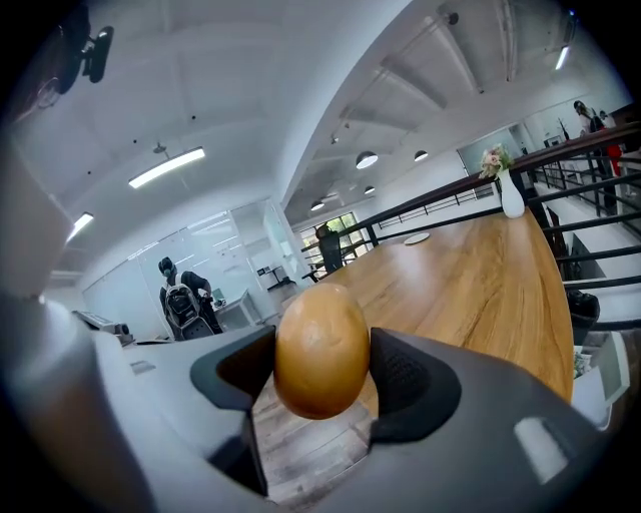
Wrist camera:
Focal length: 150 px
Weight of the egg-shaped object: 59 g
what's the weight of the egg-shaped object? The egg-shaped object weighs 59 g.
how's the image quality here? Brightly lit, strong fisheye distortion, dark corners
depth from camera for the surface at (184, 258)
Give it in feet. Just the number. 8.0
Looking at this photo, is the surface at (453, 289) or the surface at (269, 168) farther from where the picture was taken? surface at (269, 168)
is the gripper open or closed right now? It's closed around a brown egg-shaped object.
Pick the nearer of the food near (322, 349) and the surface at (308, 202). food near (322, 349)
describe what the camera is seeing A wrist-camera fisheye view of a gripper with black fingertips holding a brown egg-shaped object near a wooden table, in a bright white room with railings and a few people in the background.
